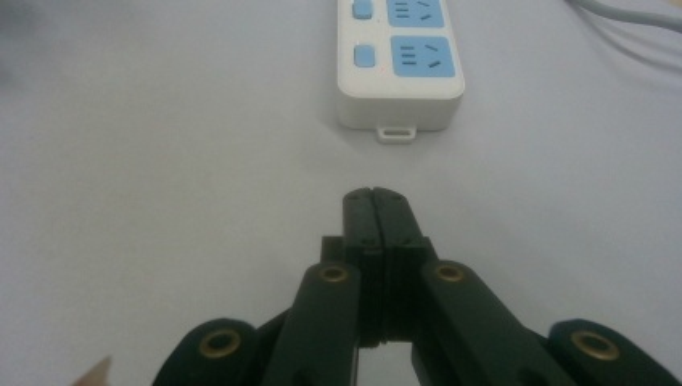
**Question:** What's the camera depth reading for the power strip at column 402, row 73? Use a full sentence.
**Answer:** The distance from the camera to the power strip at column 402, row 73 is 0.193 meters.

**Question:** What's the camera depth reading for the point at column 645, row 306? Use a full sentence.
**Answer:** The distance from the camera to the point at column 645, row 306 is 0.165 meters.

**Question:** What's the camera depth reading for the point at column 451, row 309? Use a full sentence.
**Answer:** The distance from the camera to the point at column 451, row 309 is 0.062 meters.

